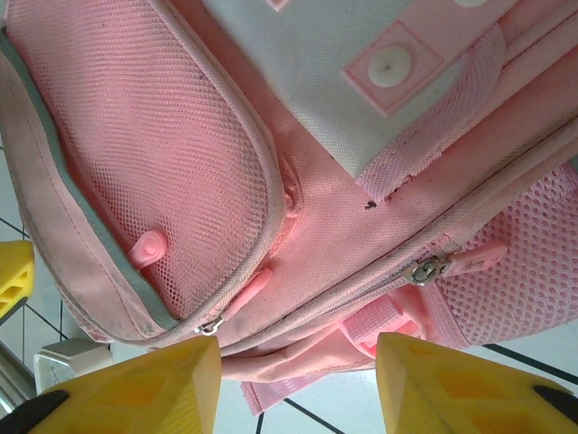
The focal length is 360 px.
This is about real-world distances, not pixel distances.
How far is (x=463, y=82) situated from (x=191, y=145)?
0.332ft

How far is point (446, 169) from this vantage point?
4.59 inches

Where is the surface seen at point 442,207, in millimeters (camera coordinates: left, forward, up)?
(-52, 119, 4)

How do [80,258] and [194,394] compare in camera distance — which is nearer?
[194,394]

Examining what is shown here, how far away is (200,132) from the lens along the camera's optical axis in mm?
142

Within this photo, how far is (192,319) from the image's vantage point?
0.509 feet

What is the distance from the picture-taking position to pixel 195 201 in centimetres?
14.9

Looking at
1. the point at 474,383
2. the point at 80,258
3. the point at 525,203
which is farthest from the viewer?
the point at 80,258

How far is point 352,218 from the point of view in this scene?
0.433ft

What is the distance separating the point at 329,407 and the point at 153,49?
9.27 inches

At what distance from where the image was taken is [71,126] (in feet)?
0.609

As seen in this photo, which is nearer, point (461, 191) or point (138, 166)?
point (461, 191)

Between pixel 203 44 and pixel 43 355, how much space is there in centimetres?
39.4

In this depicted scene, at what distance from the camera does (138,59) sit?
15.3 cm

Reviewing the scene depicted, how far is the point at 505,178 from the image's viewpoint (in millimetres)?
111

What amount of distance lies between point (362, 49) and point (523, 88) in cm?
5.1

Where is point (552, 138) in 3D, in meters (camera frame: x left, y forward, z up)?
(-0.079, 0.106, 0.025)
